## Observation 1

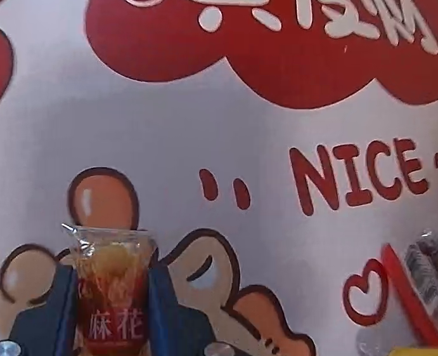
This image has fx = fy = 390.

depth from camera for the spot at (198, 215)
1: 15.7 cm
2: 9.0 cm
1
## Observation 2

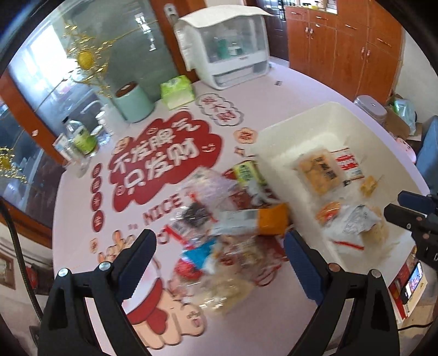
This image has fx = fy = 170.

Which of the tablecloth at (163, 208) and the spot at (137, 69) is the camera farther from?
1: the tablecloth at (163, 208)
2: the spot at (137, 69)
2
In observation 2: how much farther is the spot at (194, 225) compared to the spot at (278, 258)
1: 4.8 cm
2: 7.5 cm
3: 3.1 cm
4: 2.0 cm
1
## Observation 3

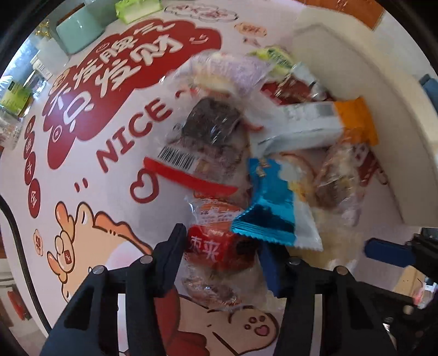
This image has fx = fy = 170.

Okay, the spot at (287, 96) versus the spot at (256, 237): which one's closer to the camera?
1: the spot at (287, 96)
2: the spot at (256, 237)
2
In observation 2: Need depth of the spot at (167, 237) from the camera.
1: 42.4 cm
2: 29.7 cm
2
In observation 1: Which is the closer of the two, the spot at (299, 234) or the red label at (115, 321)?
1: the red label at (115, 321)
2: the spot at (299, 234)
1
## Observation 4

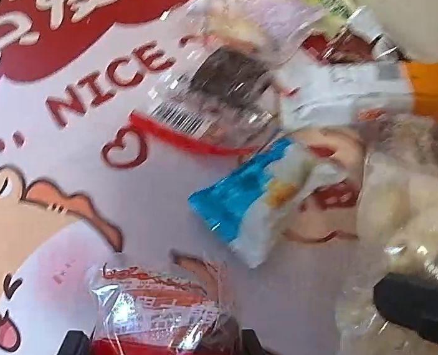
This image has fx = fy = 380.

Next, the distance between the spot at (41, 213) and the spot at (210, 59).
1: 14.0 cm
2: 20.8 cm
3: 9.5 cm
1
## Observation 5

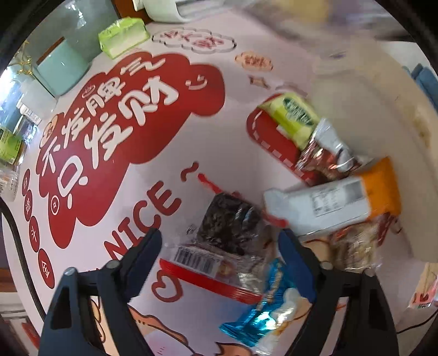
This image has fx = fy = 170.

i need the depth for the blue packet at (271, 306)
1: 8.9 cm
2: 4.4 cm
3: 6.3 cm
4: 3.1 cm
1
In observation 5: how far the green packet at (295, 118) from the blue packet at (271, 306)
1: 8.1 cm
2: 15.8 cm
2
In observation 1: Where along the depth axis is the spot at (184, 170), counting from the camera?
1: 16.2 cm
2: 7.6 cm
1
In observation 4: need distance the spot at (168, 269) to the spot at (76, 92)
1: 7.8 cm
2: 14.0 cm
2
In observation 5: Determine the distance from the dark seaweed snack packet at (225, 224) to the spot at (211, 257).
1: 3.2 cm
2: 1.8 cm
1
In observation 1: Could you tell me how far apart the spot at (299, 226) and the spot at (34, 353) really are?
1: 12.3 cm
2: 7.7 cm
1
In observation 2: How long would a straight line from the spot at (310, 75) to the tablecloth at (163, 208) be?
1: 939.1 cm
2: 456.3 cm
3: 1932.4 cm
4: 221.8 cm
4
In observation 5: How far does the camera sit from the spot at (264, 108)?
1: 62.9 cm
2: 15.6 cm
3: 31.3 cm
2
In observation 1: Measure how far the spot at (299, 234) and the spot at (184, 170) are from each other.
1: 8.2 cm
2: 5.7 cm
2
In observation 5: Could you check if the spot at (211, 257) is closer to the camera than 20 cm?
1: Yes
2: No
1
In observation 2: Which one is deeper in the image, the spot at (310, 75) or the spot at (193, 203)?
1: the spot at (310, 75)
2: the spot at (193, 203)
1
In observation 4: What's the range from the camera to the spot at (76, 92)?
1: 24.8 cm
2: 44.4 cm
1
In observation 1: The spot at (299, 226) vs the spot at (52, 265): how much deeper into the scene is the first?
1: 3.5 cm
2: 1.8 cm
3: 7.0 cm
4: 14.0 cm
1
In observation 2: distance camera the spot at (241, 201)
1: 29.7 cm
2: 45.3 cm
1
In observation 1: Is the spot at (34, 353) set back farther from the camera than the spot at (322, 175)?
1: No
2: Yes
1
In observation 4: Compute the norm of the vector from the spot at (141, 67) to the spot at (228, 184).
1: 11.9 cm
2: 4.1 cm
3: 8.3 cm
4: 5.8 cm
1
